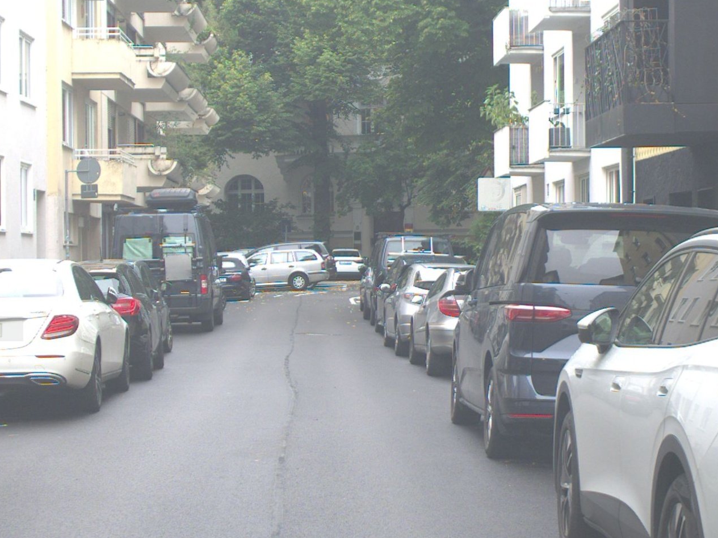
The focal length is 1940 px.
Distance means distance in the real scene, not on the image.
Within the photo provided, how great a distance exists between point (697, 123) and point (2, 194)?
52.7 ft

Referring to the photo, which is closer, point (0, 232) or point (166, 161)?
point (0, 232)

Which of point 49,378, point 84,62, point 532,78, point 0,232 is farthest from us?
point 532,78

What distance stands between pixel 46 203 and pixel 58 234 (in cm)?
188

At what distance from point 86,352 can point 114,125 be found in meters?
34.5

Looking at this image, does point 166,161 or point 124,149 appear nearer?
point 124,149

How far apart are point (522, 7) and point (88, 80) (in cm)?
1339

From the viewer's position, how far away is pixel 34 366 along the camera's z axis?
17451mm

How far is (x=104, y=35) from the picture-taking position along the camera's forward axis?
46.4 m

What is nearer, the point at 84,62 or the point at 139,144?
the point at 84,62

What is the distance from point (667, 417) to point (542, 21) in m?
36.8

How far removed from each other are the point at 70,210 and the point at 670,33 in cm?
2224

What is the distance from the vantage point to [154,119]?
202 feet

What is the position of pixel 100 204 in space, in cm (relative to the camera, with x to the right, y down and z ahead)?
(-640, -157, 4811)

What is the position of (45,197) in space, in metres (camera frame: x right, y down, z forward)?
(-6.74, -1.54, 41.76)

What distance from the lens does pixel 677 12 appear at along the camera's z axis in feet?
89.0

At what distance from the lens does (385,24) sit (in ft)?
176

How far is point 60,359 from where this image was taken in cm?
1746

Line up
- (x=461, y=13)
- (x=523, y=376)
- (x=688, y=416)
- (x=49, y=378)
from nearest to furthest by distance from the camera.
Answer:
(x=688, y=416) → (x=523, y=376) → (x=49, y=378) → (x=461, y=13)

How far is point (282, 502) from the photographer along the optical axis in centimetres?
1188

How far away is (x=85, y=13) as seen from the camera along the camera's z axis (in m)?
46.7

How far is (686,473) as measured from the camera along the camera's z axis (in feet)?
23.2

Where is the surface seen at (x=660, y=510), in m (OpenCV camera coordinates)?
(1.14, 0.91, 7.35)
